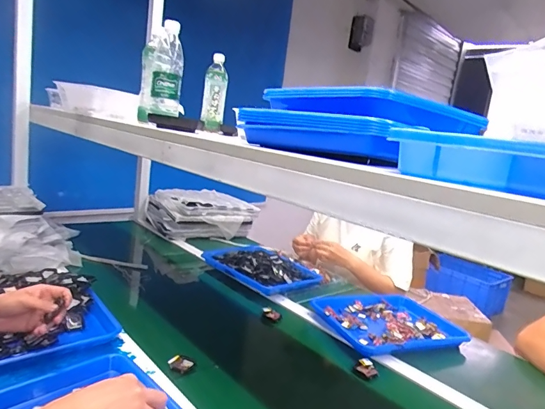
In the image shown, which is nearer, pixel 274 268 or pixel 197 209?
pixel 274 268

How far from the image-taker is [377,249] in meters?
1.279

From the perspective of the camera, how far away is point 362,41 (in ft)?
8.874

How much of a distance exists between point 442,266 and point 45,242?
7.587 feet

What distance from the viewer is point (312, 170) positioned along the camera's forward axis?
444 millimetres

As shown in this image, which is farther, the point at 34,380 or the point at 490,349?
the point at 490,349

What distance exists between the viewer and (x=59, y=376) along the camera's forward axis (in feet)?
1.988

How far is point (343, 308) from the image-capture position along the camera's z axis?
1003mm

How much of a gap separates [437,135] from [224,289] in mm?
892

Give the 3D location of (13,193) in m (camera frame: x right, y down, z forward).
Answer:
(-0.721, -0.029, 1.099)

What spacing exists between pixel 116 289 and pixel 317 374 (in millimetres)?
810

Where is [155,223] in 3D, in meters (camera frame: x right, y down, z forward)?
(-0.435, 0.072, 1.467)

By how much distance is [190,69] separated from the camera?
1013 millimetres

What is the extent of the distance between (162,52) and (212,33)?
0.177m

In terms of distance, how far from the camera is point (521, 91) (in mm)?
314

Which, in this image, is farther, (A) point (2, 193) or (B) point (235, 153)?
(A) point (2, 193)

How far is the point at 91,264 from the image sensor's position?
1141 millimetres

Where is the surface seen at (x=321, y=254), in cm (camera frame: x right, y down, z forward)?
(15.8, 16.0, 127.7)

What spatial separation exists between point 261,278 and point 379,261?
1.413 ft

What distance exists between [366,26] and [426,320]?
2.253m

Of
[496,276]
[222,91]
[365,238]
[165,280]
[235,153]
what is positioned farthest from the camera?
[496,276]

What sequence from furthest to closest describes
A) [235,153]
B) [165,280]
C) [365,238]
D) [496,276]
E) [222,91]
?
[496,276] > [165,280] > [365,238] > [222,91] > [235,153]

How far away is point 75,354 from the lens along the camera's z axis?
0.699 metres
